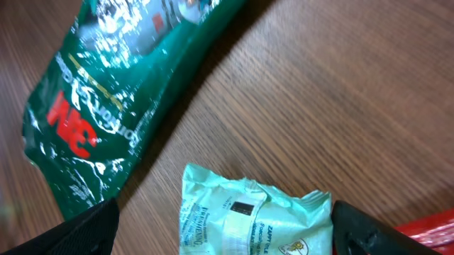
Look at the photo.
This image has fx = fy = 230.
The tool-frame vertical offset from the gripper line to the green glove pack at (125, 62) comes out to 5cm up.
Straight-line range from the fingertips to the teal packet at (243, 219): 1cm.
Lining my fingers up with the green glove pack at (125, 62) takes a sideways move of 7cm to the left.
